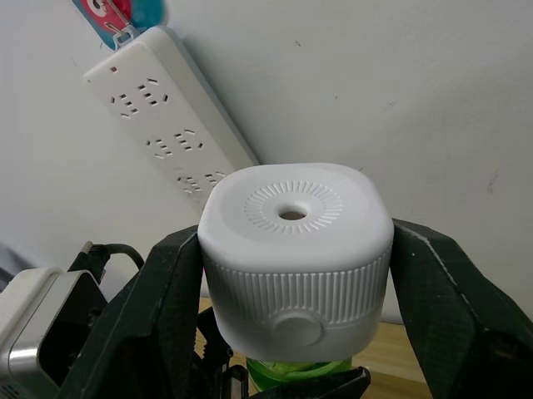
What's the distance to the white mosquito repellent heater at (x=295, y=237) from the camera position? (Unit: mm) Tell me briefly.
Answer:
The white mosquito repellent heater at (x=295, y=237) has a depth from the camera of 86 mm.
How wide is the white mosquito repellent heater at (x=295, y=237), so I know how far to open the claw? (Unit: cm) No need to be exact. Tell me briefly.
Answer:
To fit around the white mosquito repellent heater at (x=295, y=237), the fingers should spread 5 cm.
